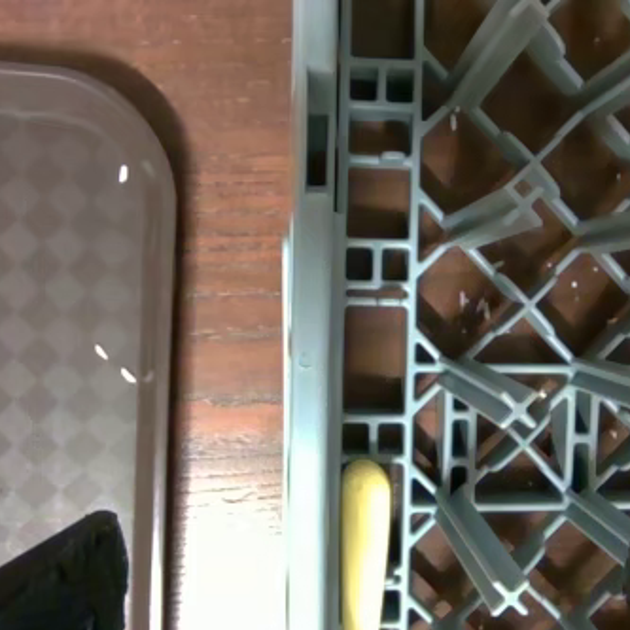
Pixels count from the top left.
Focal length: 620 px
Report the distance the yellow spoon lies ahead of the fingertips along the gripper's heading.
112 millimeters.

